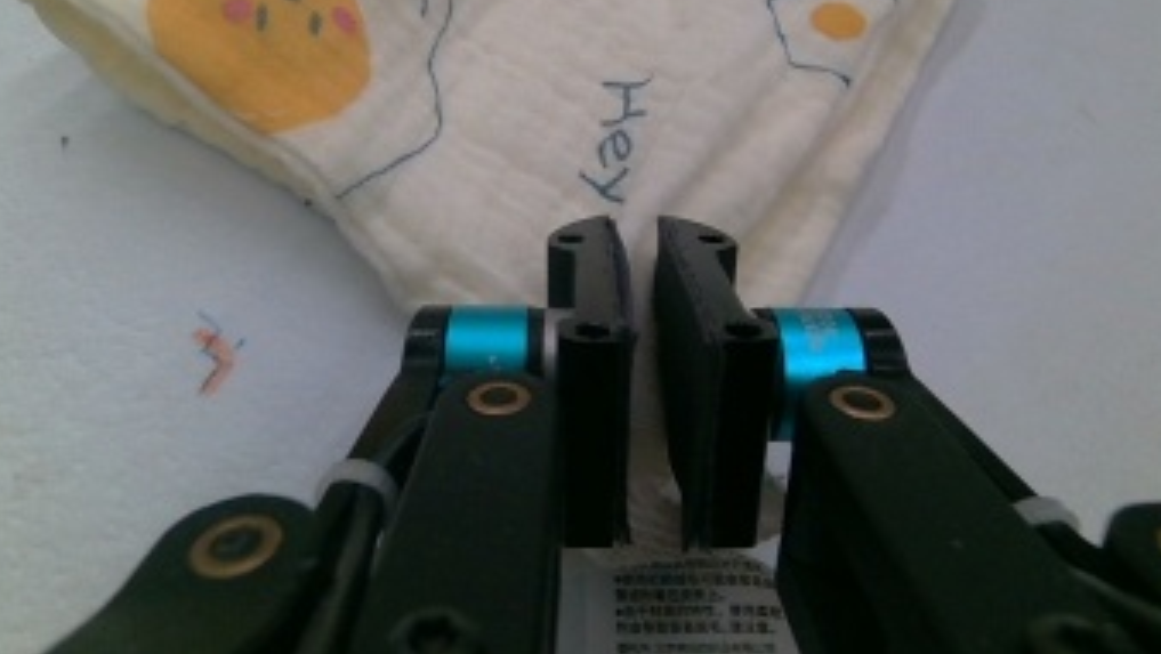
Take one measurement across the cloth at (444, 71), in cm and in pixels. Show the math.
Actual size ≈ 14.5 cm
Edges: (97, 71), (916, 71)
Apparent size = 916 - 97 = 819 px
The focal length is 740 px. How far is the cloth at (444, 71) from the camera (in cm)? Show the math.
Depth = focal length * actual size / apparent size = 740 * 14.5 / 819 = 13.1 cm
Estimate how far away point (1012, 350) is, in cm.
11.9
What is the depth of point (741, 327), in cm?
7.6
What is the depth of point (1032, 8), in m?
0.162
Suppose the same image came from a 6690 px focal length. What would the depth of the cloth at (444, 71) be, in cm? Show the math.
Depth = focal length * actual size / apparent size = 6690 * 14.5 / 819 = 118.4 cm
